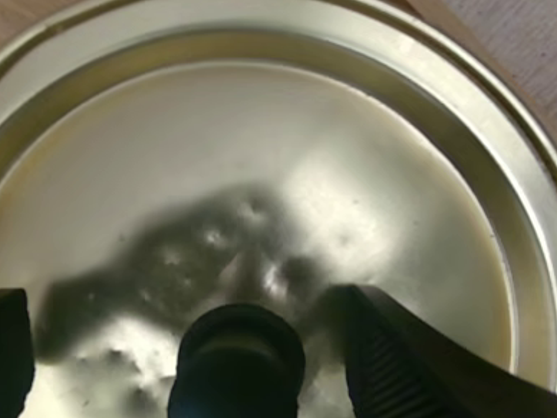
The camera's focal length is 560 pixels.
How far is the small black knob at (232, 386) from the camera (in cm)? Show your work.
Physical span ~ 2.1 cm
Opposite edges: (175, 377), (298, 398)
Span in pixels = sqrt((298 - 175)**2 + (398 - 377)**2) = 125 px
Depth = focal length * physical span / span in pixels = 560 * 2.1 / 125 = 9.4 cm
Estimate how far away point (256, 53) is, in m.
0.129
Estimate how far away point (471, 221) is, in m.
0.129
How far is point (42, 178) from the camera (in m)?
0.129
